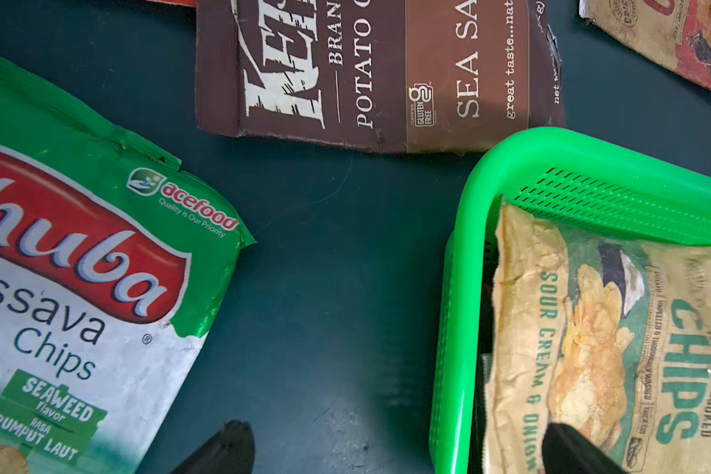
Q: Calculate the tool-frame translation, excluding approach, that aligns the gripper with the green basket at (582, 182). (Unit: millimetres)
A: right by 124 mm / up by 42 mm
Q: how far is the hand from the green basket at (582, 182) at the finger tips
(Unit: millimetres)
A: ~198 mm
